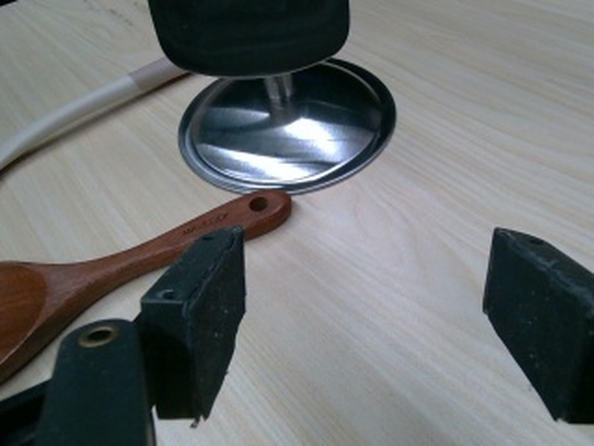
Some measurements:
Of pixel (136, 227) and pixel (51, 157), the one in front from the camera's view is pixel (136, 227).
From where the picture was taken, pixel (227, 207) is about 21.7 cm away.
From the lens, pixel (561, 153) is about 22.8 cm away.
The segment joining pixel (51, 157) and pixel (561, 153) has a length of 32.9 cm.
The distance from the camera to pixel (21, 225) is 24.8 cm.
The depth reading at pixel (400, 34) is 33.0 cm.
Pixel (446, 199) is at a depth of 21.9 cm.
